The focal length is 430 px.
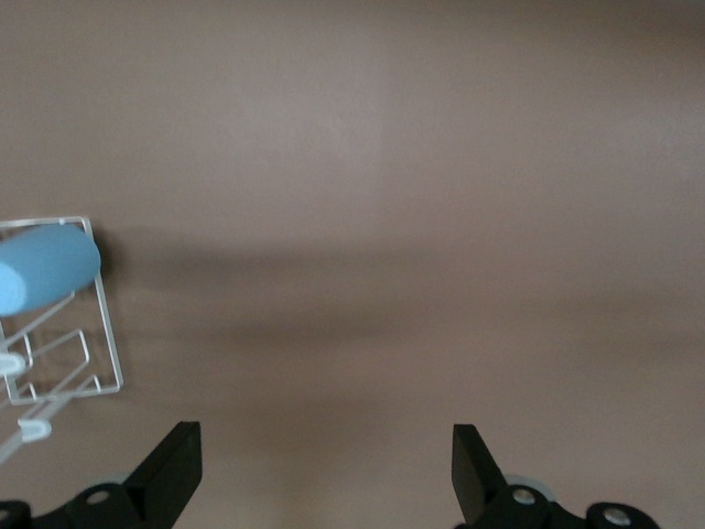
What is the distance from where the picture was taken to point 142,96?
49.5 centimetres

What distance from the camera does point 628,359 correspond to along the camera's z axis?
2.148 ft

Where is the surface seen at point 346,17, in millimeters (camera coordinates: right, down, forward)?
(-11, -298, 502)

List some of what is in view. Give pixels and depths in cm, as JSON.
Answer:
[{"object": "cup", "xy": [44, 270], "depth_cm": 41.2}]

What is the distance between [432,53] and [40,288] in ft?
1.64

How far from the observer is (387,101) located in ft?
1.74

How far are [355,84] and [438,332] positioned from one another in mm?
348

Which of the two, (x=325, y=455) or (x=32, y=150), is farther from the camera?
(x=325, y=455)

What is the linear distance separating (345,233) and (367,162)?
94 mm

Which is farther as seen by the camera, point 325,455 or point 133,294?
point 325,455

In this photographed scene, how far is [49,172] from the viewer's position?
1.645 feet

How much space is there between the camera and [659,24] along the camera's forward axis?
547 mm

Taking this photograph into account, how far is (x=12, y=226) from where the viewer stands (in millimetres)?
508

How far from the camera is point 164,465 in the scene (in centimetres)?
12.2

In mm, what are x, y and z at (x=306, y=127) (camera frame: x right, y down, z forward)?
(-60, -174, 524)

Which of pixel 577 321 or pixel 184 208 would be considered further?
pixel 577 321

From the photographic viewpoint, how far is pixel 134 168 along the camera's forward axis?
51.1cm

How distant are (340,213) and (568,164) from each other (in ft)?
1.04
